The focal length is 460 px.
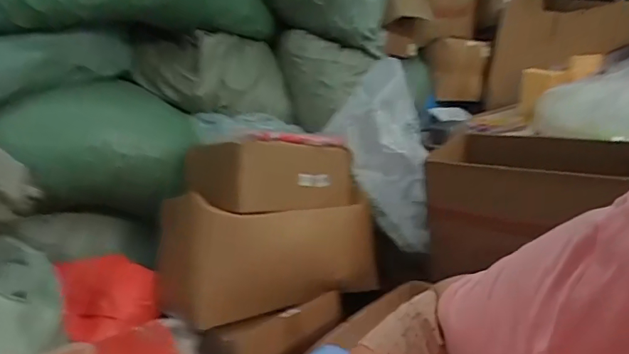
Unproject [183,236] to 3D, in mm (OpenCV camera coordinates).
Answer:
(-334, 151, 1175)

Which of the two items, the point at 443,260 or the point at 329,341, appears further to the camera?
the point at 443,260

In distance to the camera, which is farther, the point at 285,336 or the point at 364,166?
the point at 364,166

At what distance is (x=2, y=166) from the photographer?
0.820 meters

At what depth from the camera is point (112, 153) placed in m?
1.153

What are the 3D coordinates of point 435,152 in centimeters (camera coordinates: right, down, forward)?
(29.4, -6.0, 111.9)

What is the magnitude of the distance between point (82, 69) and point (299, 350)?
2.867ft

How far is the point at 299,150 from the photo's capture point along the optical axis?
1166 millimetres

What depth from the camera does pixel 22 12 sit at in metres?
0.991

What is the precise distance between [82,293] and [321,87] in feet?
2.962

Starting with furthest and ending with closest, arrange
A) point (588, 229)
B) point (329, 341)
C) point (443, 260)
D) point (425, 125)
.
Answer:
point (425, 125) → point (443, 260) → point (329, 341) → point (588, 229)

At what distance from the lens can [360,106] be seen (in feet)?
4.131

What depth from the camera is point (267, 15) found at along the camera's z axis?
137.7 centimetres

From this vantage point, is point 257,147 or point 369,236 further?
point 369,236

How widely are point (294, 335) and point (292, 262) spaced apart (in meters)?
0.175

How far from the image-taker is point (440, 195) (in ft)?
3.559

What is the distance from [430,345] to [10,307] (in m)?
0.718

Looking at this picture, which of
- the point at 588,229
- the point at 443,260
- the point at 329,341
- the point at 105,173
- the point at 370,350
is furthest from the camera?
the point at 443,260

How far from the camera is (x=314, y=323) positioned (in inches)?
44.75

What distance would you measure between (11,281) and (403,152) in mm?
980

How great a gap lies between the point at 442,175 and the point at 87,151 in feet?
2.850

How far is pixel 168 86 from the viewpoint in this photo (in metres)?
1.289

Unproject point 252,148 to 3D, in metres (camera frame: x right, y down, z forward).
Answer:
(-0.147, -0.067, 1.103)
